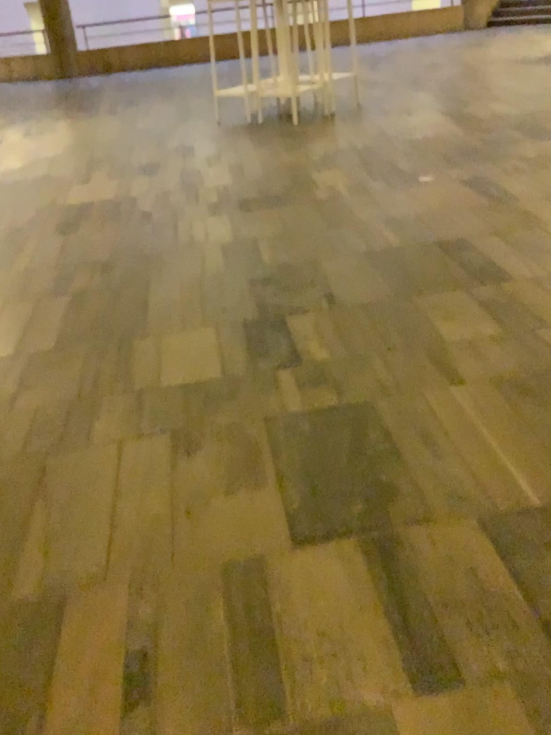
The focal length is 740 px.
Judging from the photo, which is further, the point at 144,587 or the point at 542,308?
the point at 542,308

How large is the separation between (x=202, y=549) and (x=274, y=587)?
0.23 meters

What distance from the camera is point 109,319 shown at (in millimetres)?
3095

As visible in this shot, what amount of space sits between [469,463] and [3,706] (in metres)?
1.23

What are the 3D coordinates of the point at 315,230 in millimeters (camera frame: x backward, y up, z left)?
(-3941, 741, -217)

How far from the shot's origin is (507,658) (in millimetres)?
1412

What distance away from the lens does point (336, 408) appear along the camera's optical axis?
229 cm

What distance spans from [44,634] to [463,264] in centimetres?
237

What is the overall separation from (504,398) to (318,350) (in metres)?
0.70

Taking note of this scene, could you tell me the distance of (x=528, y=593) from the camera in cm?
155

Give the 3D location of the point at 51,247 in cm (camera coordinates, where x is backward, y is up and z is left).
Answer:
(-408, 67, 124)

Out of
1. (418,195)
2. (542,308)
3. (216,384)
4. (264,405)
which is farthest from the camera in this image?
(418,195)

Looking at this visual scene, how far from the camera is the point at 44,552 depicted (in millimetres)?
1827

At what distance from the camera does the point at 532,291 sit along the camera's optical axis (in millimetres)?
2905

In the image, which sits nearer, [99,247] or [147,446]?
[147,446]

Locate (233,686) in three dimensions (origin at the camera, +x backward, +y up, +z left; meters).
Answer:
(-1.42, -0.61, 0.08)

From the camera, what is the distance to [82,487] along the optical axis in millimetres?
2052

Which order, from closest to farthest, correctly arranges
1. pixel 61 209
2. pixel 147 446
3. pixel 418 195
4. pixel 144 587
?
pixel 144 587
pixel 147 446
pixel 418 195
pixel 61 209

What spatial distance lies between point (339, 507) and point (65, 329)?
5.40 ft

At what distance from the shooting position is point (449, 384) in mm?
2340

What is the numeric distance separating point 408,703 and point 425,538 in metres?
0.44

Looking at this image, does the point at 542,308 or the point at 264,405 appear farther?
the point at 542,308

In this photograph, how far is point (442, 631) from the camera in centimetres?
149
